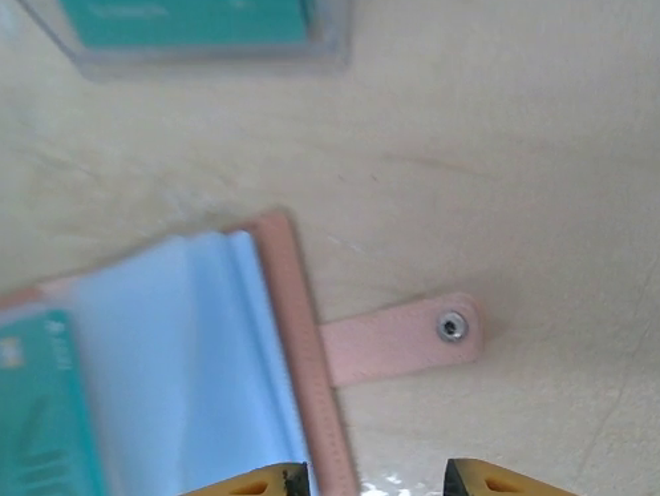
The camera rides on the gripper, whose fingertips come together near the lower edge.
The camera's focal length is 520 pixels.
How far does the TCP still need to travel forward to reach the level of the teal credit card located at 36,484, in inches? 2.9 inches.
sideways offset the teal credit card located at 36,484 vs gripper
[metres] 0.129 metres to the left.
